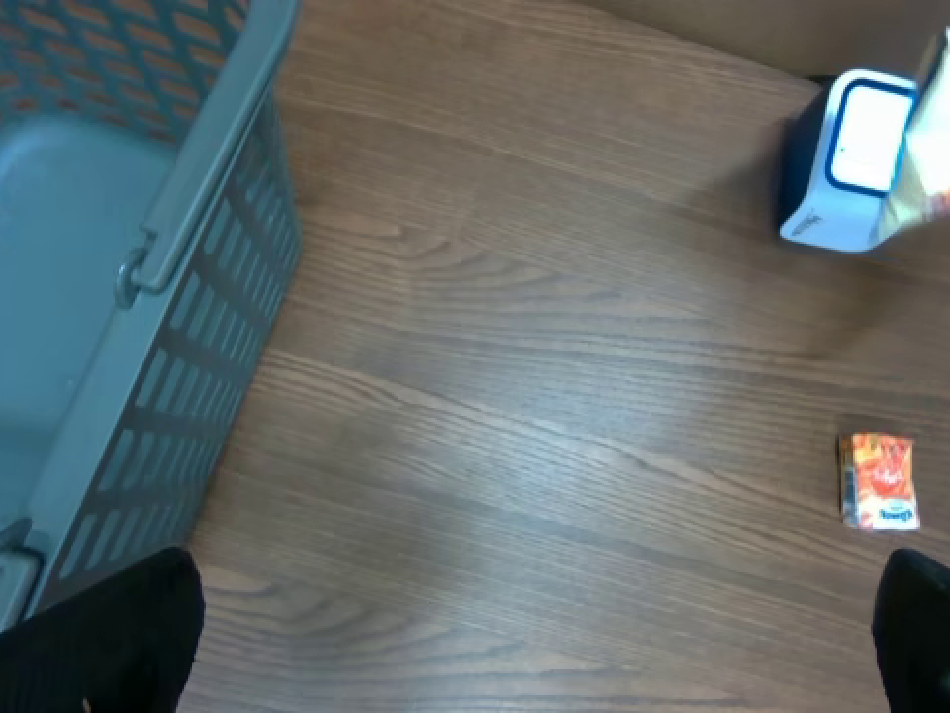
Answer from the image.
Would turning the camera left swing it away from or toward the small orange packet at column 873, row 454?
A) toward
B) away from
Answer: B
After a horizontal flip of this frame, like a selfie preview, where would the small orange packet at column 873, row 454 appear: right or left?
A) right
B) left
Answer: B
